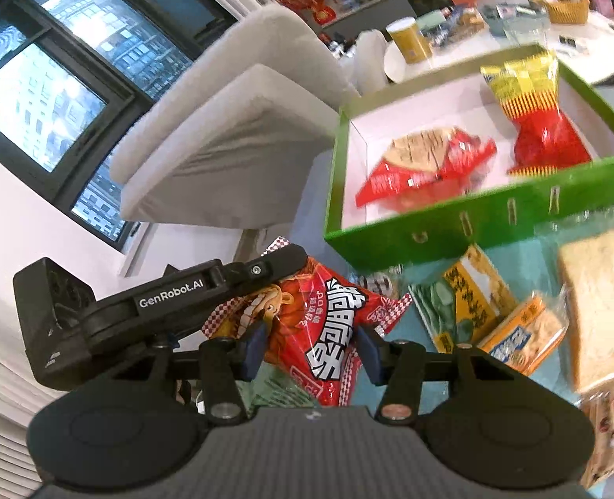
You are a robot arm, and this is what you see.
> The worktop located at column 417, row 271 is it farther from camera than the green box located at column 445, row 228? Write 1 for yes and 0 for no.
1
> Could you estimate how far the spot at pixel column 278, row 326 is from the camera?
14.1 centimeters
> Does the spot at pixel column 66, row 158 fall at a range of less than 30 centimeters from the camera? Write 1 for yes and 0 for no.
0
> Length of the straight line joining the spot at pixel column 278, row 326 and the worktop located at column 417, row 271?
12.3 centimeters
